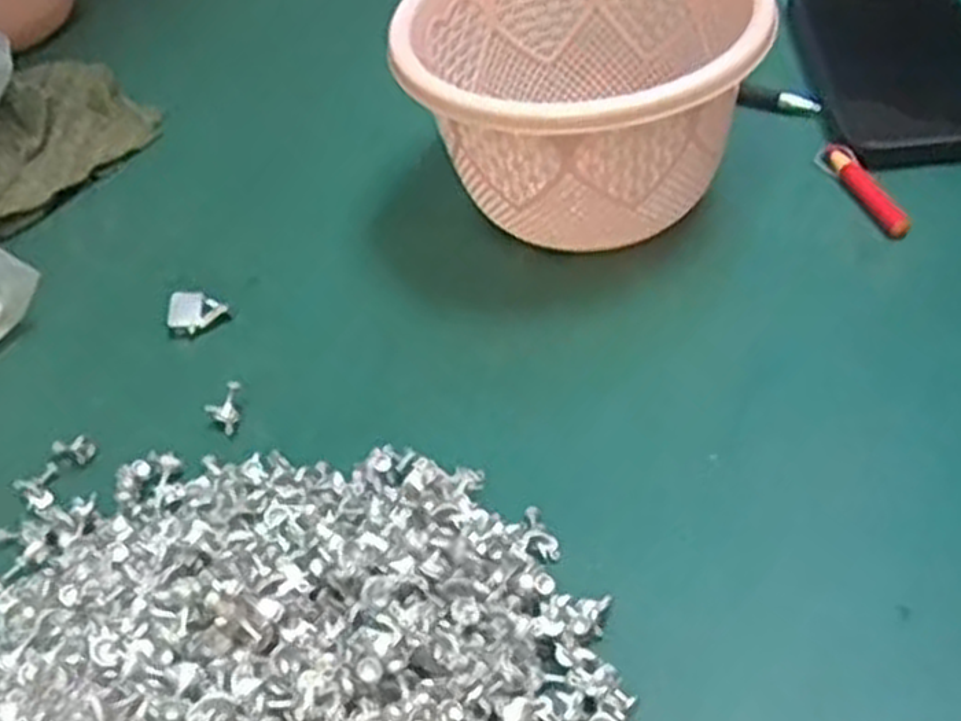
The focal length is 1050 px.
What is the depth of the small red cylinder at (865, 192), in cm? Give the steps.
Edges: (826, 147), (905, 236)
Actual size ≈ 5.1 cm
Size in the image = √((905 − 826)² + (236 − 147)²) = 119 px
Depth = focal length × actual size ÷ size in the image = 1050 × 5.1 ÷ 119 = 45.0 cm
